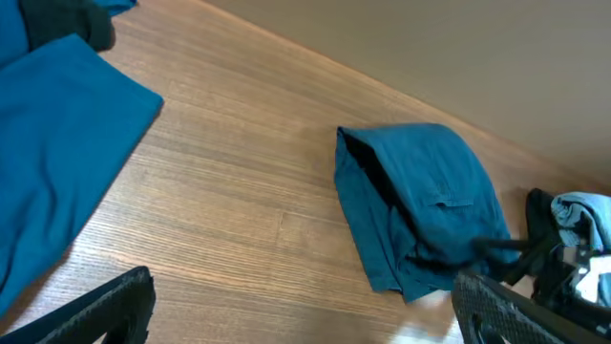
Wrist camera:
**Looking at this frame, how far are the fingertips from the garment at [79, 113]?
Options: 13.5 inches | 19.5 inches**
13.5 inches

